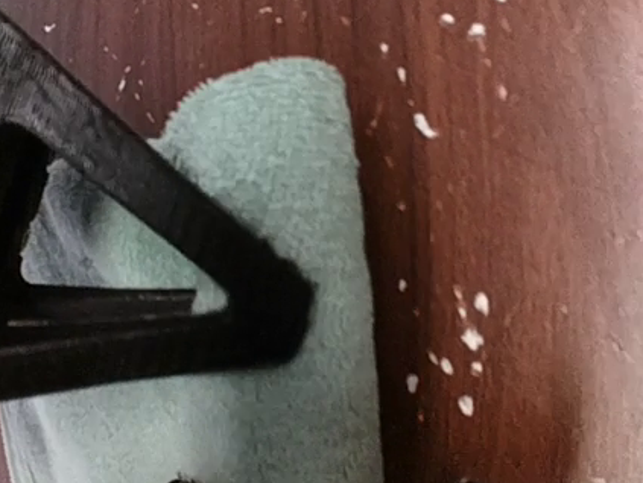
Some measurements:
Prompt: Where in the image do you see the mint green towel, and how far from the camera (in mm)? If something is missing from the image, reply can't see it.
Response: (338,345), 98 mm

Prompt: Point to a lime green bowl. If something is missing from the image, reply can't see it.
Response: can't see it

